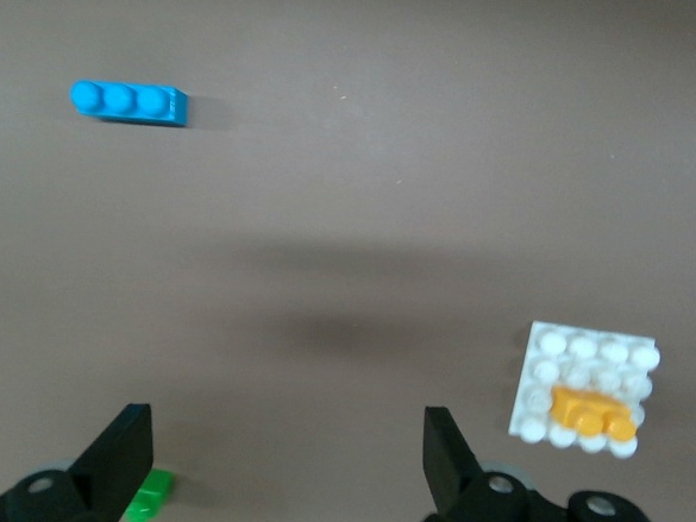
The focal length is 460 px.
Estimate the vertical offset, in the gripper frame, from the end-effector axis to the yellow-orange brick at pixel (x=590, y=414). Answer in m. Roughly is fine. The gripper should go 0.13 m down.
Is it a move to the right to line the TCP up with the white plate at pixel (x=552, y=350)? Yes
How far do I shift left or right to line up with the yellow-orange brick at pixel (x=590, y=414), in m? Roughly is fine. About 0.27 m right.
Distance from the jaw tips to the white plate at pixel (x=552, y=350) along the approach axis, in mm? About 297 mm.
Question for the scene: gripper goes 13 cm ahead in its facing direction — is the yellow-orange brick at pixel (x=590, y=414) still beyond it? Yes
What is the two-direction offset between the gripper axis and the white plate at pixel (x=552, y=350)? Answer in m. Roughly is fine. Move the gripper 0.25 m right and 0.07 m down.
